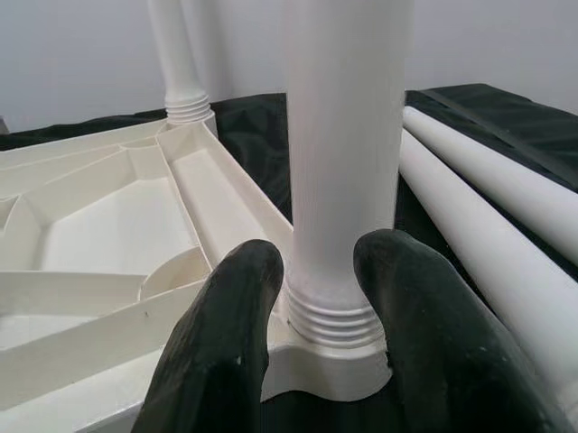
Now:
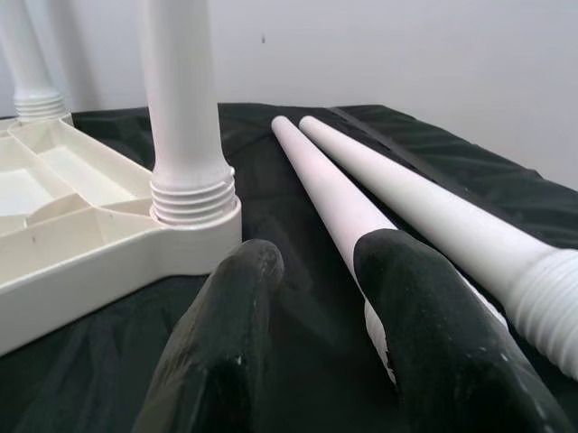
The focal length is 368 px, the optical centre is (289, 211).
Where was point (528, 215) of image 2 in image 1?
out of view
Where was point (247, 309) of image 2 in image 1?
on the gripper
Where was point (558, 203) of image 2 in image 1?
out of view
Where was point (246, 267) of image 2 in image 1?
on the gripper
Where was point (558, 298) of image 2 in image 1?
out of view
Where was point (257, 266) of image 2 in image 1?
on the gripper
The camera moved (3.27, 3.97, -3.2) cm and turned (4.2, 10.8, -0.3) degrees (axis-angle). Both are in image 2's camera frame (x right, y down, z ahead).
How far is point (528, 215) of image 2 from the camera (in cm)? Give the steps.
Same point in image 1: out of view, so can't triangulate
Estimated depth ≈ 23.9 cm
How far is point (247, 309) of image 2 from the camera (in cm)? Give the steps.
Same point in image 1: it moves with the camera, so can't triangulate
Estimated depth ≈ 6.5 cm
